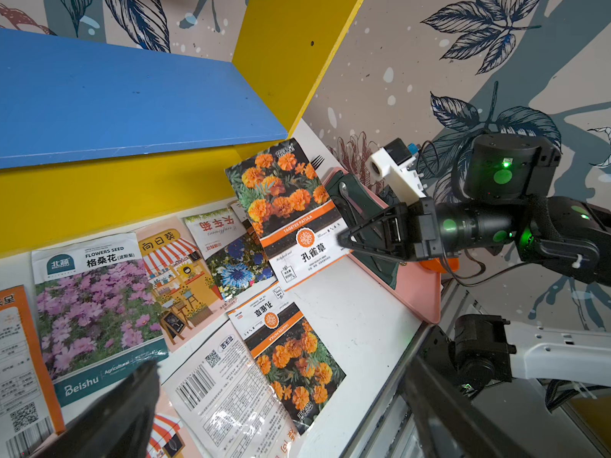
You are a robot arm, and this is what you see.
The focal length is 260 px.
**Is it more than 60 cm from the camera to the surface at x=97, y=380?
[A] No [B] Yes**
A

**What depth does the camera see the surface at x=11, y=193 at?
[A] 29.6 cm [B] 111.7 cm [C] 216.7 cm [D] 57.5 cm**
A

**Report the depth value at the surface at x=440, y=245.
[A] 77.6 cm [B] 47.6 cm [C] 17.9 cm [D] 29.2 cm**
D

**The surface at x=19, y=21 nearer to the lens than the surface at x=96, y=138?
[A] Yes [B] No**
B

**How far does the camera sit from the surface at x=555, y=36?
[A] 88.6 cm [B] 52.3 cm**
B

